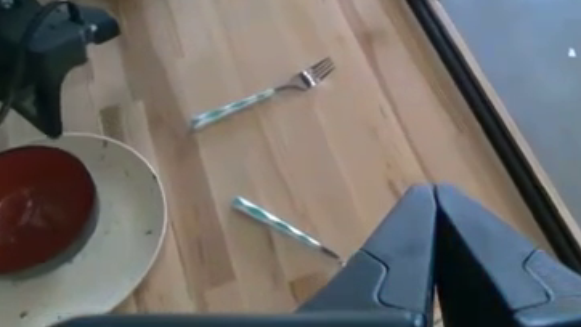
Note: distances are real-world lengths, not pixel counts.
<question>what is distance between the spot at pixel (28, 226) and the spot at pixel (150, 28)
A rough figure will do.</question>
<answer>Close to 277 mm.</answer>
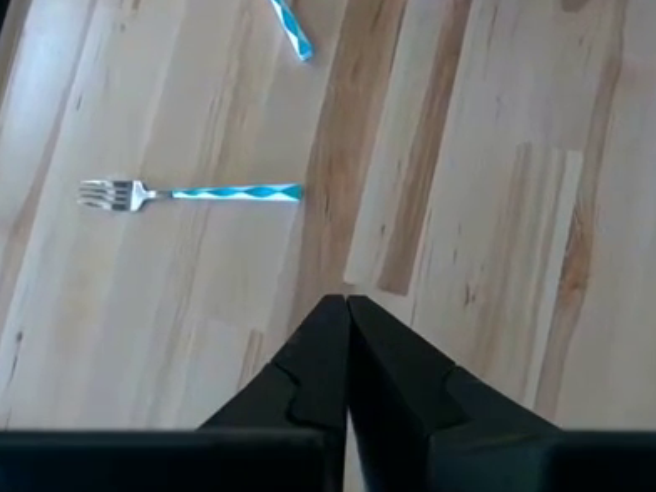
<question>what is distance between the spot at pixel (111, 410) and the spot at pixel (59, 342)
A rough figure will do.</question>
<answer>Close to 71 mm.</answer>
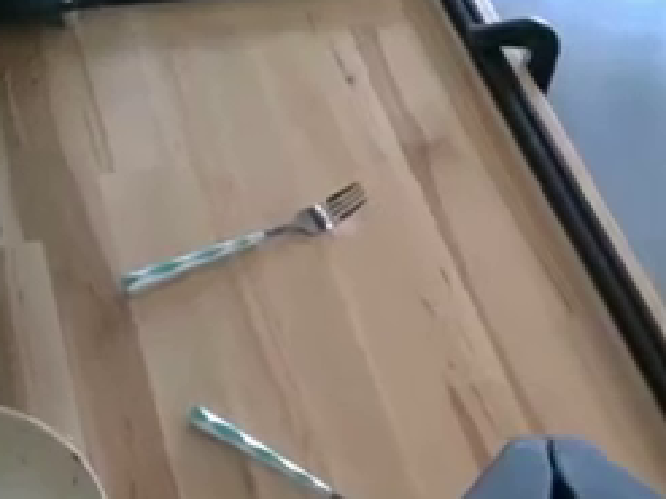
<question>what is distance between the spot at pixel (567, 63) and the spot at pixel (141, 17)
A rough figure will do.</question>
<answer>Close to 1537 mm.</answer>
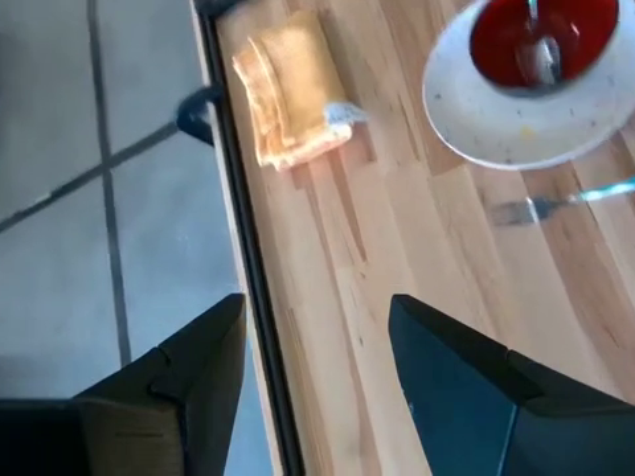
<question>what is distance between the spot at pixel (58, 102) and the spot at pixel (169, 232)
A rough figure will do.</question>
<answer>Close to 1328 mm.</answer>
